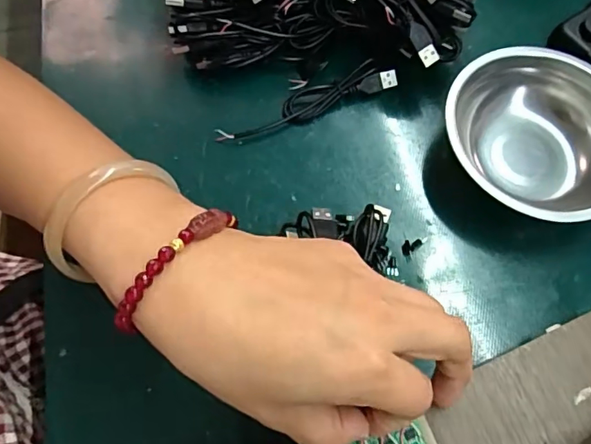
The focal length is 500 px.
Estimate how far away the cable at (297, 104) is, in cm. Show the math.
Edge pixels: (216, 140), (392, 68)
Real span ≈ 13.5 cm
Span in pixels = √((392 - 216)² + (140 - 68)²) = 190 px
Depth = focal length × real span / span in pixels = 500 × 13.5 / 190 = 35.5 cm
